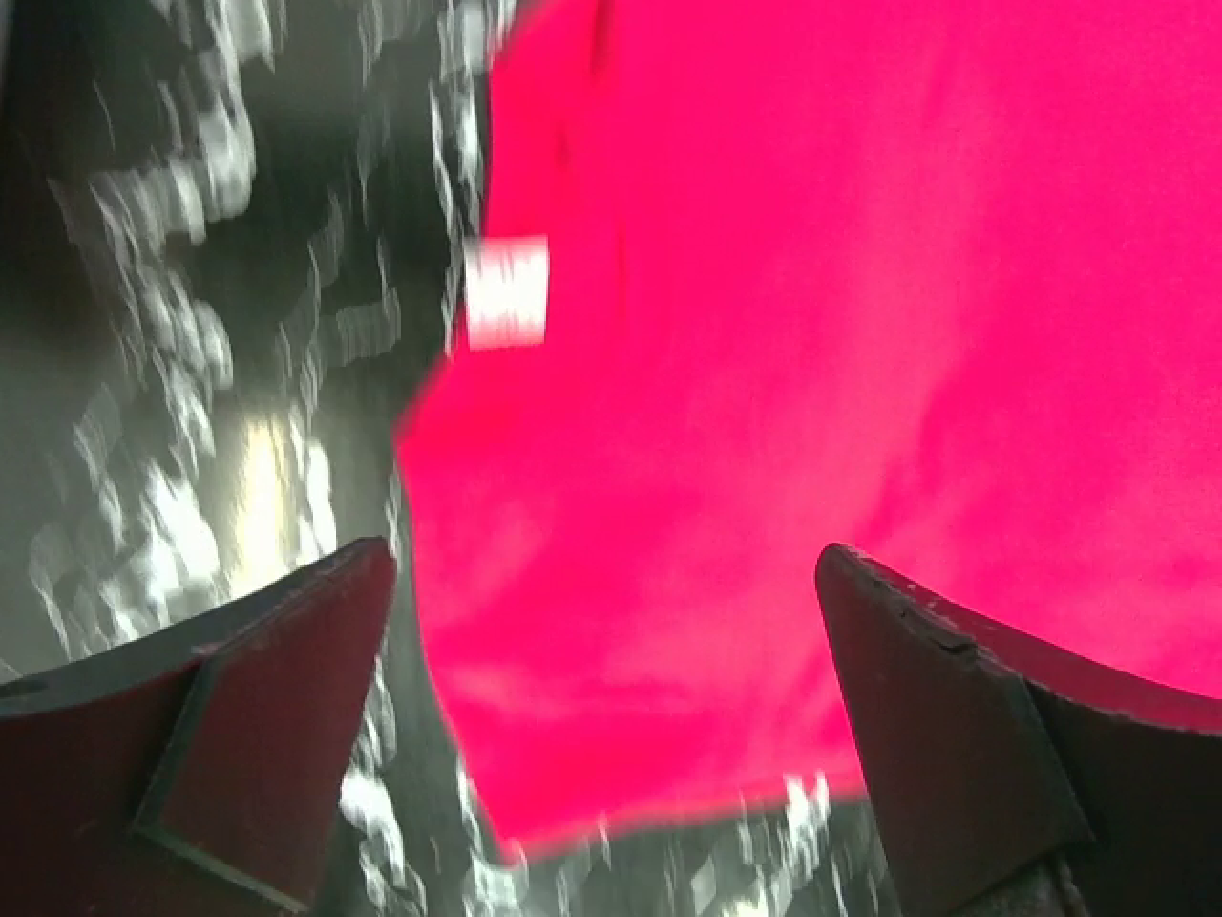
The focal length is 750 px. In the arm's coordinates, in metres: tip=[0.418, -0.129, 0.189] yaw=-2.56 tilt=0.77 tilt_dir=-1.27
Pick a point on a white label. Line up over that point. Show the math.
White label: pixel (506, 268)
Going straight down, the gripper lands at: (502, 456)
Offset right in the image ≈ 0.003 m
Offset up in the image ≈ 0.077 m
Image right, in the arm's axes = (cos(yaw), sin(yaw)) = (cos(-2.56), sin(-2.56)) = (-0.836, -0.549)
Image up, in the arm's axes = (-sin(yaw), cos(yaw)) = (0.549, -0.836)
Move = offset right * image right + offset up * image up = 0.003 * (-0.836, -0.549) + 0.077 * (0.549, -0.836) = (0.040, -0.066) m
New position = tip + move = (0.418, -0.129) + (0.040, -0.066) = (0.458, -0.195) m
Length of the move = sqrt(0.040^2 + (-0.066)^2) = 0.077 m
Lined up already (within 0.02 m)? 0.077 >= 0.02, so no
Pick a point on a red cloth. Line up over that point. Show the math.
Red cloth: pixel (888, 253)
Going straight down, the gripper lands at: (502, 456)
Offset right in the image ≈ 0.178 m
Offset up in the image ≈ 0.092 m
Image right, in the arm's axes = (cos(yaw), sin(yaw)) = (cos(-2.56), sin(-2.56)) = (-0.836, -0.549)
Image up, in the arm's axes = (-sin(yaw), cos(yaw)) = (0.549, -0.836)
Move = offset right * image right + offset up * image up = 0.178 * (-0.836, -0.549) + 0.092 * (0.549, -0.836) = (-0.098, -0.175) m
New position = tip + move = (0.418, -0.129) + (-0.098, -0.175) = (0.320, -0.304) m
Length of the move = sqrt((-0.098)^2 + (-0.175)^2) = 0.201 m
Lined up already (within 0.02 m)? 0.201 >= 0.02, so no
